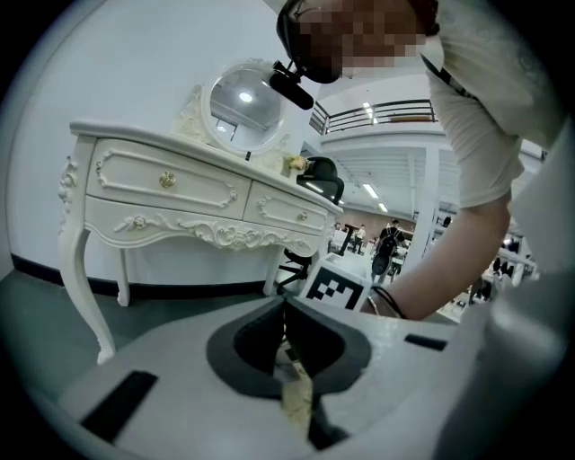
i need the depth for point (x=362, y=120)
246 cm
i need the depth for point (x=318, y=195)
50 cm
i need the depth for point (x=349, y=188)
478 cm
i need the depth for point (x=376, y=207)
526 cm
